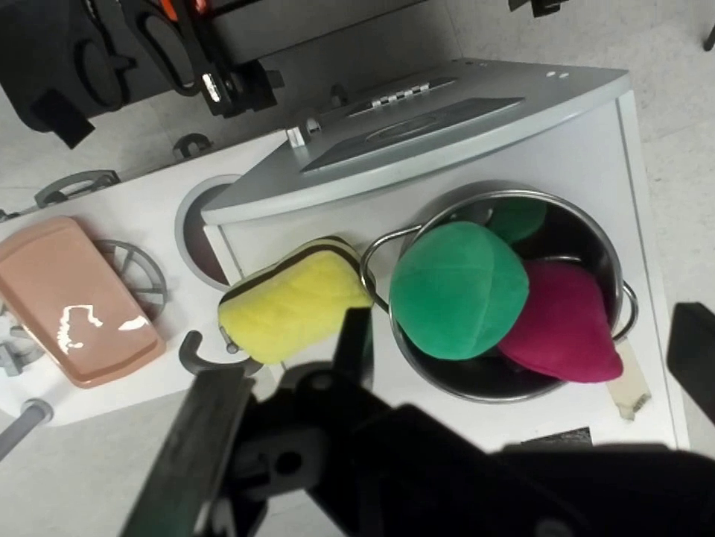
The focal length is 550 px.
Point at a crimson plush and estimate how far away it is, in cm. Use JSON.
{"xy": [567, 321], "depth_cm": 26.7}
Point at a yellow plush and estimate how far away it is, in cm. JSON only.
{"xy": [296, 302], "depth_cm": 28.3}
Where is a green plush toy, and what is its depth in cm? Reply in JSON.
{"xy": [459, 291], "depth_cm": 23.5}
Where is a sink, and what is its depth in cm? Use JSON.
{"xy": [182, 224], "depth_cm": 69.8}
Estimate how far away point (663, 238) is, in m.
1.135
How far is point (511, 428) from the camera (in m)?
0.372
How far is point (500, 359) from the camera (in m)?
0.313
